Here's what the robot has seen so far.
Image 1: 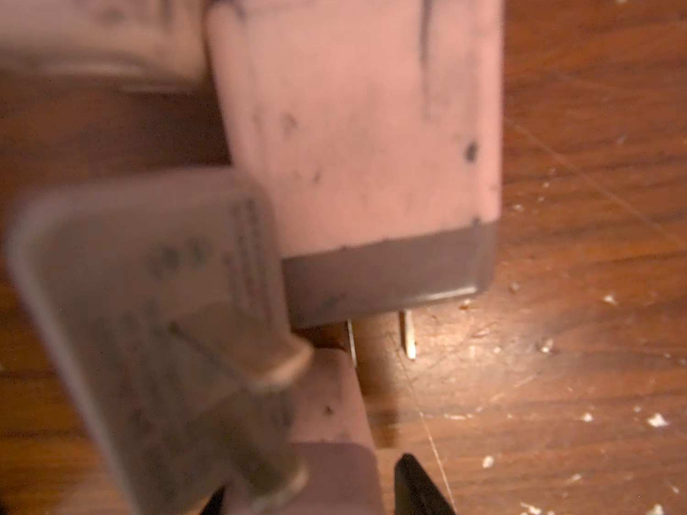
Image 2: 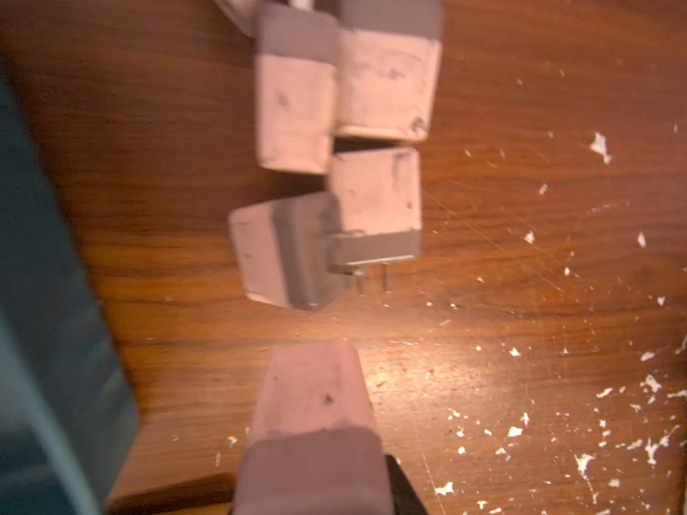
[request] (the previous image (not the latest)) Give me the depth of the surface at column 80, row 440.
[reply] Roughly 8.7 cm from the viewpoint.
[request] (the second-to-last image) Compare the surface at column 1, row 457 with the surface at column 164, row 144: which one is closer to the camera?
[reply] Going with the surface at column 164, row 144.
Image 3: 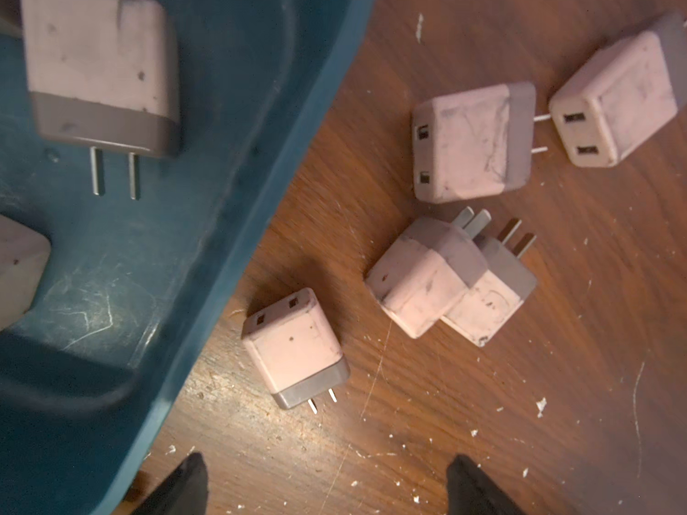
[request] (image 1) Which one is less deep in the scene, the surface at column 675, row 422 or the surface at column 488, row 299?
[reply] It's the surface at column 488, row 299.
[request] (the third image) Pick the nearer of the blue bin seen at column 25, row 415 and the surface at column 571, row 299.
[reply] The blue bin seen at column 25, row 415 is closer to the camera.
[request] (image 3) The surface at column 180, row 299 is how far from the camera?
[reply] Depth: 14.7 cm.
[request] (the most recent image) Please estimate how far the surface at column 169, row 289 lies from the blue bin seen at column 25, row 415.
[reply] The distance is about 9.0 cm.
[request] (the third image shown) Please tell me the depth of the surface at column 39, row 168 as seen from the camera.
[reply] Maybe 12.0 cm.
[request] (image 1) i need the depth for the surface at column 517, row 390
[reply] It's about 9.8 cm away.
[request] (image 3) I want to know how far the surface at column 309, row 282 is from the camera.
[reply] About 16.3 cm from the camera.
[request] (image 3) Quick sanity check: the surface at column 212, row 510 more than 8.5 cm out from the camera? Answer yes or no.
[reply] yes
